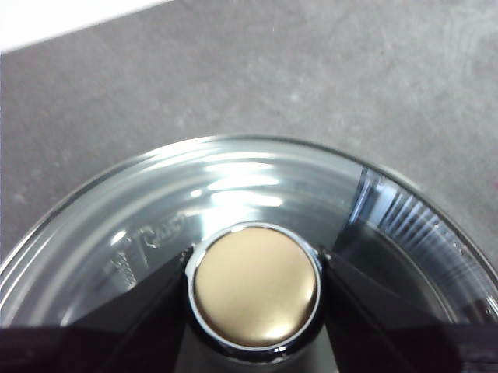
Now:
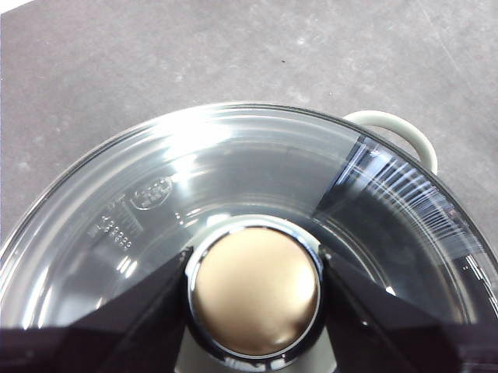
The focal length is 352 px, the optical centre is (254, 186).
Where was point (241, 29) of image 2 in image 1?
[240, 82]
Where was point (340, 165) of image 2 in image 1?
[345, 209]
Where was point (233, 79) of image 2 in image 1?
[231, 126]
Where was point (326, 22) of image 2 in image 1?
[317, 81]
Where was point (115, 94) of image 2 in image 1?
[117, 133]
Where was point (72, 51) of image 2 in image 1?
[76, 91]
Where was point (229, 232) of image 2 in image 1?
moved
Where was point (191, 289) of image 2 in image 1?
moved
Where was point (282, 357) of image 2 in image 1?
moved
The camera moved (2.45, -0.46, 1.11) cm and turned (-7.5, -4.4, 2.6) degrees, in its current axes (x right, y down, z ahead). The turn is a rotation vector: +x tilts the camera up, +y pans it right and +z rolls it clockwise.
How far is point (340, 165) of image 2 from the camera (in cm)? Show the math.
Match in image 1: (345, 209)
Lens distortion: small
With the camera's turn undone = (345, 209) rotated by (7.5, 4.4, -2.6) degrees = (375, 158)
Parallax in x = 375 - 340 = 35 px
Pixels from centre = 375 - 254 = 121 px
Depth = (focal length · move right - pixels from centre · move ahead) / parallax = (352 · 2.45 - 121 · 1.11) / 35 = (862.4 - 134.31) / 35 = 728.09 / 35 = 20.8 cm
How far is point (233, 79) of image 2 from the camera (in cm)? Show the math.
Match in image 1: (231, 126)
Lens distortion: small
With the camera's turn undone = (231, 126) rotated by (7.5, 4.4, -2.6) degrees = (254, 78)
Parallax in x = 254 - 233 = 21 px
Pixels from centre = 254 - 254 = 0 px
Depth = (focal length · move right - pixels from centre · move ahead) / parallax = (352 · 2.45 - 0 · 1.11) / 21 = (862.4 - 0) / 21 = 862.4 / 21 = 41.1 cm
